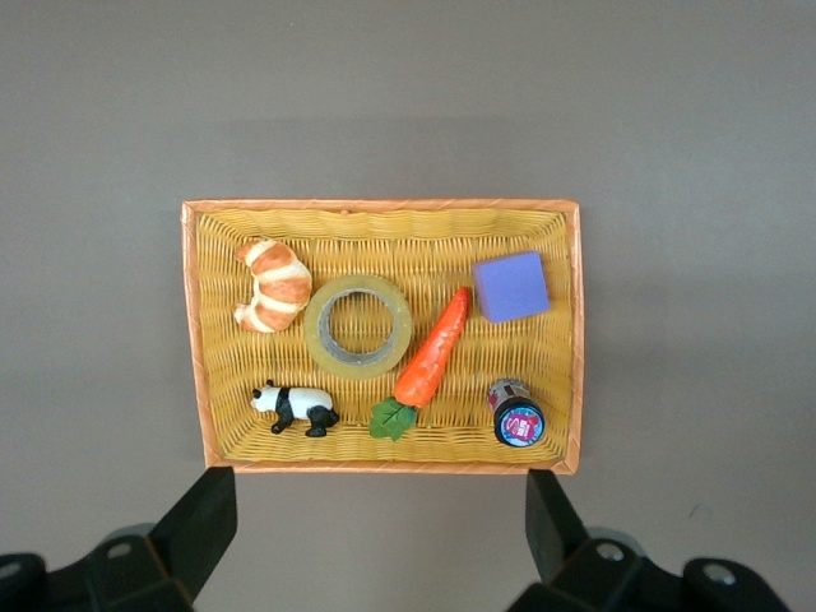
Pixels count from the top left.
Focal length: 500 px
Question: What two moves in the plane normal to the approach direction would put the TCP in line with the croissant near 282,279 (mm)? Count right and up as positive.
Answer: -123, +64

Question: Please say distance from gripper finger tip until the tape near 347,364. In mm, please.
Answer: 357

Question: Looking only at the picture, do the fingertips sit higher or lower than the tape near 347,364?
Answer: lower

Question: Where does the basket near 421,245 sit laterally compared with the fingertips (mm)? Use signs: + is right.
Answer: +20

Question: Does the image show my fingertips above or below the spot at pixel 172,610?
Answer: above

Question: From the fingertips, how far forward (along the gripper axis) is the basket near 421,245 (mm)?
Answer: 394

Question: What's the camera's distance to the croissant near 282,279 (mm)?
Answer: 504

